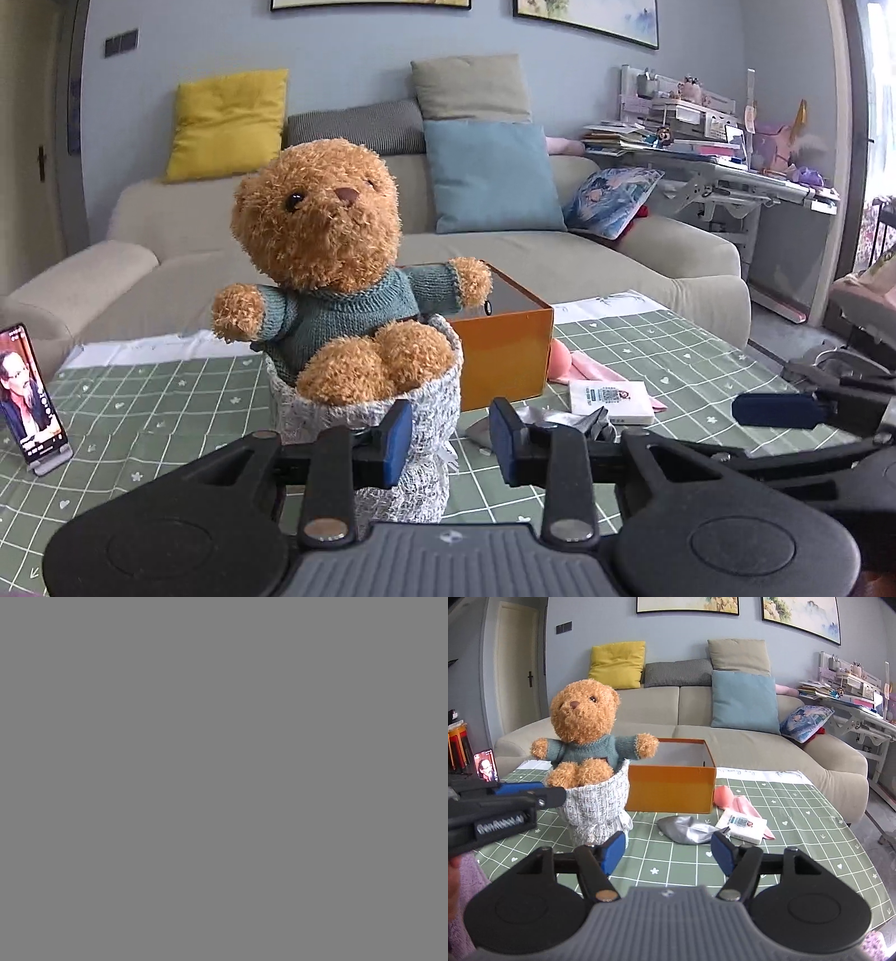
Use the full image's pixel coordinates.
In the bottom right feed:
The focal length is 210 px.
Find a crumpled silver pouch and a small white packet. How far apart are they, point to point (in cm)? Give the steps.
Crumpled silver pouch: pixel (686, 828), depth: about 38.0 cm
Small white packet: pixel (745, 826), depth: about 39.5 cm
Gap across the image: about 12.0 cm
Depth gap = 39.5 - 38.0 = 1.5 cm
Straight-line distance = sqrt(gap across the image^2 + depth gap^2) = sqrt(12.0^2 + 1.5^2) = 12.1 cm
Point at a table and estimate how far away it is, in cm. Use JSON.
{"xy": [797, 810], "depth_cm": 47.1}
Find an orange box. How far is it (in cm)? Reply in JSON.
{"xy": [672, 787], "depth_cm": 43.8}
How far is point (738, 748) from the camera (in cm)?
85.2
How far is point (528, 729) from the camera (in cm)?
100.9
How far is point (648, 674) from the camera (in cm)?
130.8
